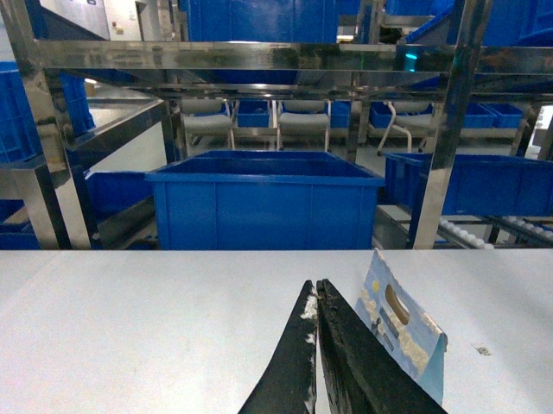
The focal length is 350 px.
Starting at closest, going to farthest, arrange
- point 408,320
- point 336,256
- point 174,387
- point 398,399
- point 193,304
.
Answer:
point 398,399, point 408,320, point 174,387, point 193,304, point 336,256

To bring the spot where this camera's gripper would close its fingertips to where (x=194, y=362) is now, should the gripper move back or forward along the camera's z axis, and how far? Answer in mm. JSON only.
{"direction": "forward", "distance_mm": 319}

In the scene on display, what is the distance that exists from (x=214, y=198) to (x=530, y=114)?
1.232 meters

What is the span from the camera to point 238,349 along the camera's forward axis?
439mm

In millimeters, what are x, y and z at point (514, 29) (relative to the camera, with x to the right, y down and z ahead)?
(371, -298, 559)

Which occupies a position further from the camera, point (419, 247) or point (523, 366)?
point (419, 247)

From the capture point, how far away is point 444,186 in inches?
23.58

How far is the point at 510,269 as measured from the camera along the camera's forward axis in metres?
0.598

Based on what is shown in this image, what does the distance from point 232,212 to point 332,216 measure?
19.9 cm

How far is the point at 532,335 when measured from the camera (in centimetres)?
46.2

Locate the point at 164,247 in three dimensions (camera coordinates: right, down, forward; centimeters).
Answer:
(-24.5, 7.0, 71.3)

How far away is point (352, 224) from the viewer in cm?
70.5

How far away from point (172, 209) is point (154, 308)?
0.791 feet

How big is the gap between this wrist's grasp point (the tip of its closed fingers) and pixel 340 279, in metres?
0.486

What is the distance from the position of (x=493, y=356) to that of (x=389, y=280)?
0.211m

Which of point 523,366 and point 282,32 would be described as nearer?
point 523,366

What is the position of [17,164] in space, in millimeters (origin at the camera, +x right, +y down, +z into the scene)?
(-479, -89, 622)

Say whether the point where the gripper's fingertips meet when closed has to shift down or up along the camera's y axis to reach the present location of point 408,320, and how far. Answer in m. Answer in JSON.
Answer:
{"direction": "down", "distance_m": 0.073}

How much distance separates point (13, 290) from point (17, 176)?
0.652 feet

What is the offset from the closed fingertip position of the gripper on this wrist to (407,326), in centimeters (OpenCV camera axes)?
(10.1, 7.9, 21.0)

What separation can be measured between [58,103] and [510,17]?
0.740 m

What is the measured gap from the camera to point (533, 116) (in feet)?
4.132

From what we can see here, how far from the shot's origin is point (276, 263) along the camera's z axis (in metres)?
0.608

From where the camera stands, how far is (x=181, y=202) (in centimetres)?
68.8

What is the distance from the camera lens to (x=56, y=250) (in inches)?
25.91

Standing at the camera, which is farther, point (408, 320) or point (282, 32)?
point (282, 32)

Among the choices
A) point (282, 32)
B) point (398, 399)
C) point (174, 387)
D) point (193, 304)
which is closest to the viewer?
point (398, 399)
